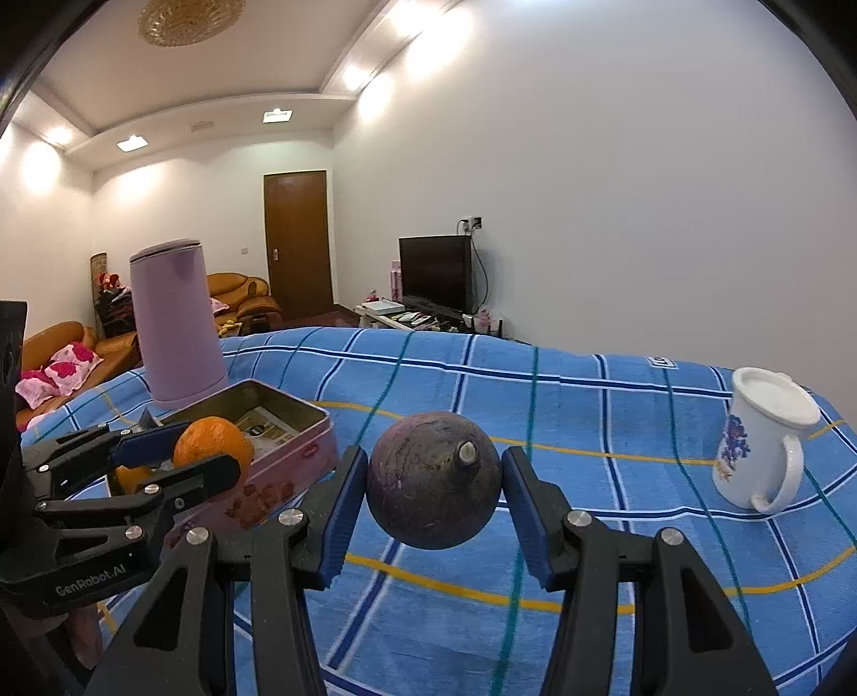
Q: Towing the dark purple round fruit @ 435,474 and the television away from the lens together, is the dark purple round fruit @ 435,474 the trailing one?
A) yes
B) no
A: A)
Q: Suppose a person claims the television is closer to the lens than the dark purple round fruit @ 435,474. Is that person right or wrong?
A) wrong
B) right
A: A)
